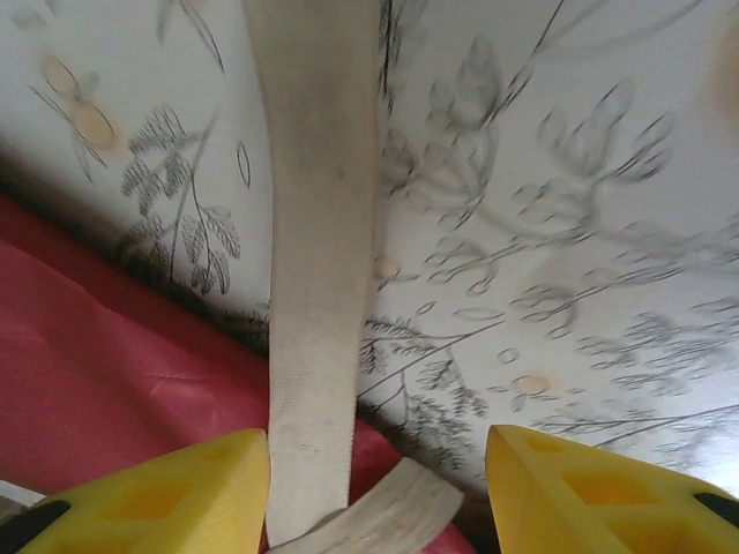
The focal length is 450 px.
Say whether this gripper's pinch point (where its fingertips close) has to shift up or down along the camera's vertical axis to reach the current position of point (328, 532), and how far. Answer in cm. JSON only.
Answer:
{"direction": "down", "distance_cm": 4.6}

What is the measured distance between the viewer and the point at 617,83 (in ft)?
0.227

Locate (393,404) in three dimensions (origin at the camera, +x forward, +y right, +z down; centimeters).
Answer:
(15.4, 0.7, 4.4)

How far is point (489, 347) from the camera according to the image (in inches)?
4.73

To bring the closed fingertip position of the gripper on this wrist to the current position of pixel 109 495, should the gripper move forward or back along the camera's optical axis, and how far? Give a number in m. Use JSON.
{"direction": "back", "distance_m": 0.028}

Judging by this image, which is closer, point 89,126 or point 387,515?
point 89,126

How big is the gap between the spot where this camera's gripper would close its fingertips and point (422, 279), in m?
0.040

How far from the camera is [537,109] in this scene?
0.246ft

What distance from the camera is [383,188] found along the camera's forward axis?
0.094 meters

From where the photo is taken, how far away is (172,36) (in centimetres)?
8.4

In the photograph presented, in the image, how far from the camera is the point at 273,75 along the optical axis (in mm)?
84

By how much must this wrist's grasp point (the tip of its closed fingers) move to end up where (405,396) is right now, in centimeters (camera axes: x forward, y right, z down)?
(5.4, 1.0, 0.4)

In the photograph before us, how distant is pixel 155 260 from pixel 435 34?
103mm

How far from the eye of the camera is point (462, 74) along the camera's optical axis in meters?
0.075

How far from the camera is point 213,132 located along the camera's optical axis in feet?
0.317

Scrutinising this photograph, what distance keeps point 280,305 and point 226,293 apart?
2.7 cm

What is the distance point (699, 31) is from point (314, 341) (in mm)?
98

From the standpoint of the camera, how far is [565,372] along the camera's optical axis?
0.118 metres

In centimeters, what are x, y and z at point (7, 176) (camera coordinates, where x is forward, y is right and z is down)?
(12.6, -10.3, -2.8)

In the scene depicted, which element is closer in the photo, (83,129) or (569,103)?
(569,103)

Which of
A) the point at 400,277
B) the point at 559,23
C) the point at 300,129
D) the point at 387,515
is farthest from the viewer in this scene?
the point at 387,515

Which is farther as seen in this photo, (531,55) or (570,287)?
(570,287)

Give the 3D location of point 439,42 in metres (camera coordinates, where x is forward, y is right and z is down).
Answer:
(0.072, 0.011, -0.038)

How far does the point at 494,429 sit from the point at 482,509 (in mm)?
130

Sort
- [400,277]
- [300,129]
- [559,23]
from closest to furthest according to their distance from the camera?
[559,23], [300,129], [400,277]

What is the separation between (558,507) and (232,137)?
90mm
